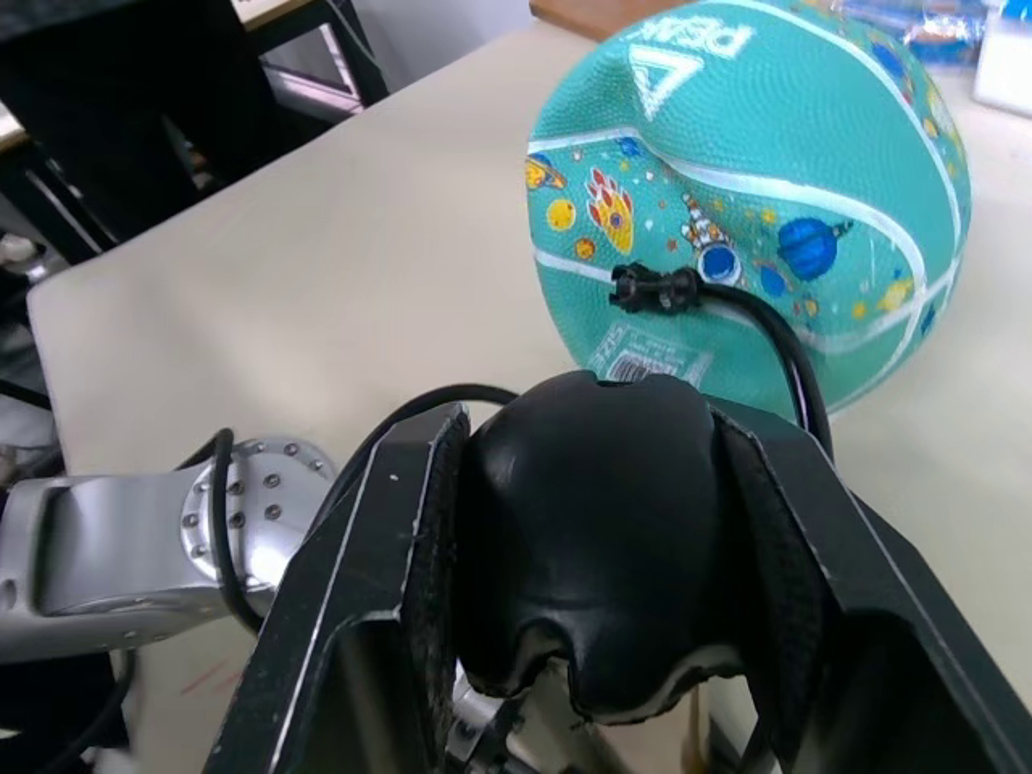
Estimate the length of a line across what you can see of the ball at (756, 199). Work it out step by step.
Physical span ≈ 17.4 cm
Edge pixels: (529, 151), (963, 243)
Span in the image = √((963 − 529)² + (243 − 151)²) = 444 px
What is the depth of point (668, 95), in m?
0.225
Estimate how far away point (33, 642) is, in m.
0.209
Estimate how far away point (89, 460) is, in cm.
40.0
